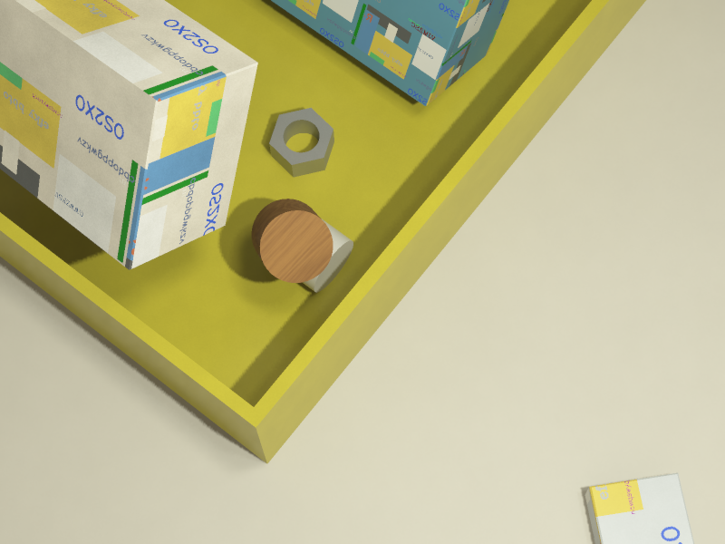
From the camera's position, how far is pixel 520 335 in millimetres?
834

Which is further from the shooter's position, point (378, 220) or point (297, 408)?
point (378, 220)

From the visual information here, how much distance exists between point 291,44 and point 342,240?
0.470 feet

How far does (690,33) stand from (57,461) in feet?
1.435

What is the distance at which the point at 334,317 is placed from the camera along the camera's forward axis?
760mm

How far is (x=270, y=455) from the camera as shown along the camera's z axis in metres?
0.804

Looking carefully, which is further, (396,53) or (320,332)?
(396,53)

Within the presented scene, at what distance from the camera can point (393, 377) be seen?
0.826m

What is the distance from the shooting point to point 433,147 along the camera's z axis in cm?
87.1

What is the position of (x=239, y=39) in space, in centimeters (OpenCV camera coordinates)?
(-7.2, -13.7, 89.8)

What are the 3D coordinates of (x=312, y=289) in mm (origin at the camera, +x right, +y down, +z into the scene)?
(-27, 10, 827)

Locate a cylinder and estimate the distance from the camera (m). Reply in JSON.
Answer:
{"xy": [292, 240], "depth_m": 0.774}

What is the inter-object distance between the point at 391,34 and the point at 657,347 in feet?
0.734

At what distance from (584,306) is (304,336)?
15.5 cm

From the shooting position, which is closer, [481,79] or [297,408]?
[297,408]

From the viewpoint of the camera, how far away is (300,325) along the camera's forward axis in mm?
834

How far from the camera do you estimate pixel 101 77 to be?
68.8 cm

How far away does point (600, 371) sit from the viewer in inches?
32.50
